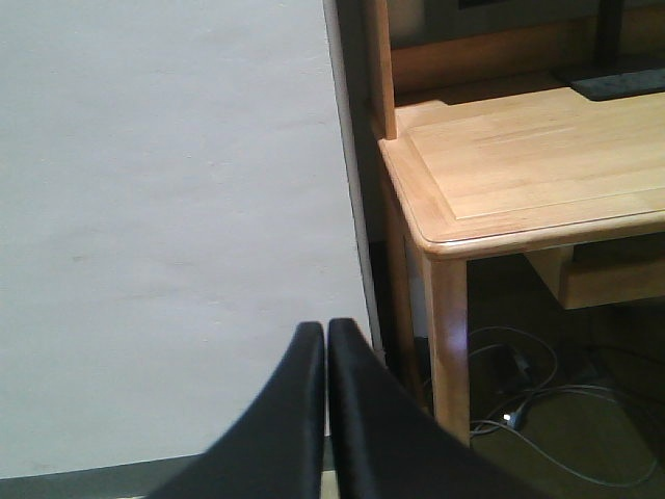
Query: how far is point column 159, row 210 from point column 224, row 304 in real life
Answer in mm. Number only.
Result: 207
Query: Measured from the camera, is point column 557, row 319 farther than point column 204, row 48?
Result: yes
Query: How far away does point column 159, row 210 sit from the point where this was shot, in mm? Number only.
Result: 819
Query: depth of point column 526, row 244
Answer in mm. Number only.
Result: 512
